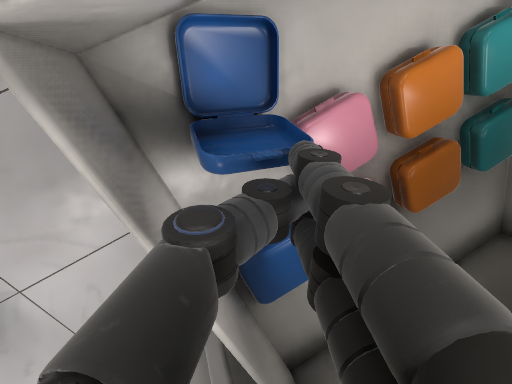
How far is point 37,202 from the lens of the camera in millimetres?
685

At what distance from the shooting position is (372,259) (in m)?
0.063

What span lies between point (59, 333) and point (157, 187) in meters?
0.964

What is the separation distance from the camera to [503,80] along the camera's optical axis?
0.922 feet

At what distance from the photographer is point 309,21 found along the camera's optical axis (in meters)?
0.222

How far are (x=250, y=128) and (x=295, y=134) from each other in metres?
0.042

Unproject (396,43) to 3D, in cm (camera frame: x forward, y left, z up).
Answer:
(25.6, -13.6, 14.4)

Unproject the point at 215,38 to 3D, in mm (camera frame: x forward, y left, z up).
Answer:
(202, 31, 118)

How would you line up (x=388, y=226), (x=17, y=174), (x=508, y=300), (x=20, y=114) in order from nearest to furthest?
(x=388, y=226) → (x=508, y=300) → (x=20, y=114) → (x=17, y=174)

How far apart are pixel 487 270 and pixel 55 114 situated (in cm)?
56.2

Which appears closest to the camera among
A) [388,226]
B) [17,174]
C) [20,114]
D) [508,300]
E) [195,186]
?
[388,226]

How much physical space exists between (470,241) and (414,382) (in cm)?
51.0

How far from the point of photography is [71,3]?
0.321 feet

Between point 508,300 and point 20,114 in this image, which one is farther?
point 20,114

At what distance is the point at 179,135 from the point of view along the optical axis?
0.730 feet

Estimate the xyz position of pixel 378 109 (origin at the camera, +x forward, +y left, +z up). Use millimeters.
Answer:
(278, -129, 87)

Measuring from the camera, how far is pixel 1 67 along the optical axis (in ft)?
0.285

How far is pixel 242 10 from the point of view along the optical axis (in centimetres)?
20.3

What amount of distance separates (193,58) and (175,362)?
204mm

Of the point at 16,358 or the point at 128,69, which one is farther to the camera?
the point at 16,358

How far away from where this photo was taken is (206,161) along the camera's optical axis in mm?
158

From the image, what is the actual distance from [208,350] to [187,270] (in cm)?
23.5

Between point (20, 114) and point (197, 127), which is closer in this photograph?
point (197, 127)
